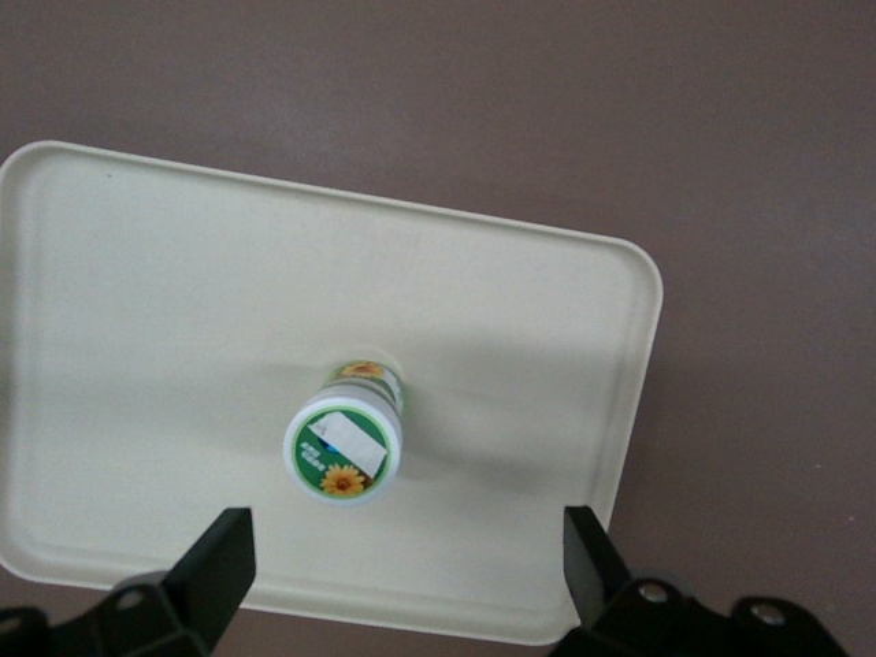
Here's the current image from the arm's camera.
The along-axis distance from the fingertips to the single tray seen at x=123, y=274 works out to 16 centimeters.
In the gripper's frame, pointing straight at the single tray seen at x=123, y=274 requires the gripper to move up.
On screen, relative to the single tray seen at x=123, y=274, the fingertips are lower.
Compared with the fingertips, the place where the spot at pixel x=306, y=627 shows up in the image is lower.
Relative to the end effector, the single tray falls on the left.
